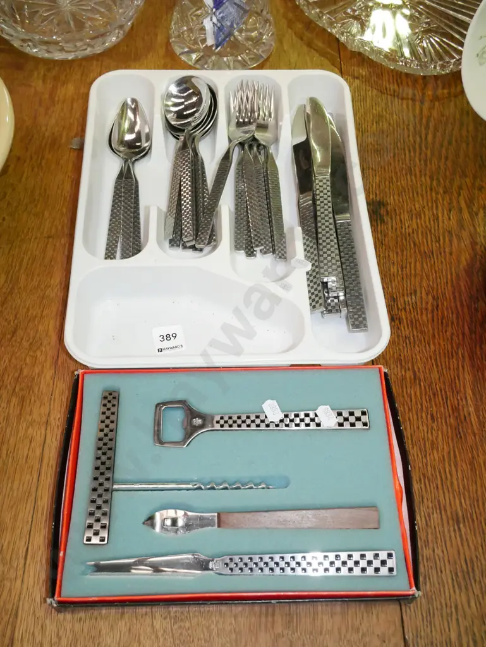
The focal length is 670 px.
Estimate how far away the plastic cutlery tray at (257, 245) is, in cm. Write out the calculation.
Edge pixels: (67, 295), (384, 297)
Real size parallel to the image plane ≈ 28.7 cm
Size in pixels = √((384 - 67)² + (297 - 295)²) = 317 px
Depth = focal length · real size / size in pixels = 670 · 28.7 / 317 = 60.7 cm
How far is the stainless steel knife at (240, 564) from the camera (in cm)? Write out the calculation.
Edge pixels: (87, 564), (396, 562)
Real size parallel to the image plane ≈ 20.7 cm
Size in pixels = √((396 - 87)² + (564 - 562)²) = 309 px
Depth = focal length · real size / size in pixels = 670 · 20.7 / 309 = 44.9 cm
